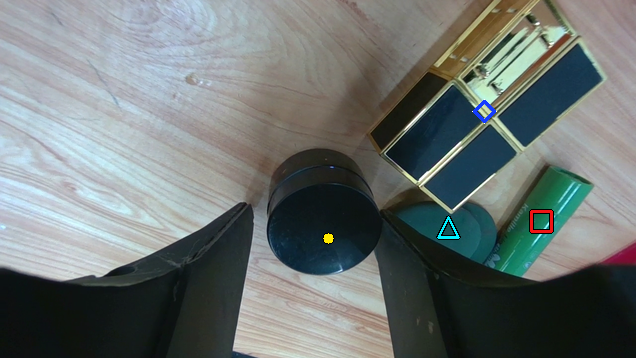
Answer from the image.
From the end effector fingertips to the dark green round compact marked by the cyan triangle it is 6.5 cm.
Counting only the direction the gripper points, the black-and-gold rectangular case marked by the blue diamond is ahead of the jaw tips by 1.1 cm.
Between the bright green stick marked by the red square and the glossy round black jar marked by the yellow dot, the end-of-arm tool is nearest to the glossy round black jar.
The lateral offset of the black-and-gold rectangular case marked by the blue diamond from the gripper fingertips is 6.3 cm right.
